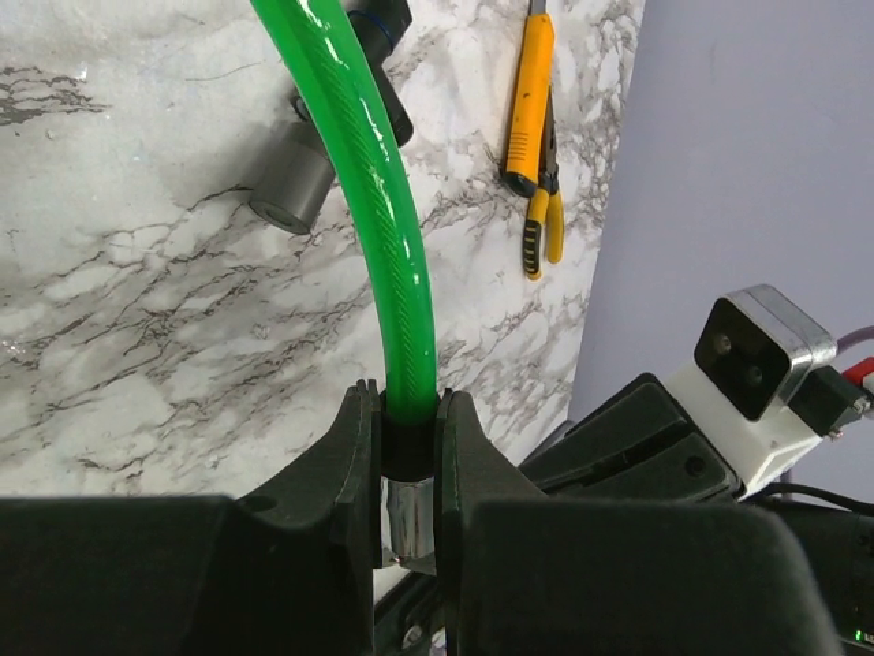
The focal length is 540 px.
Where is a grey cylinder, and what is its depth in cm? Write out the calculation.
Position in the image: (290, 194)
Edges: (270, 162), (327, 191)
Size in the image = sqrt((327 - 270)^2 + (191 - 162)^2) = 64 px
True size ≈ 2.6 cm
Distance from the camera = focal length * true size / size in the image = 540 * 2.6 / 64 = 21.9 cm
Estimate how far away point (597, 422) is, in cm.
22.3
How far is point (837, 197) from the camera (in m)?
0.535
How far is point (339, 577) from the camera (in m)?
0.064
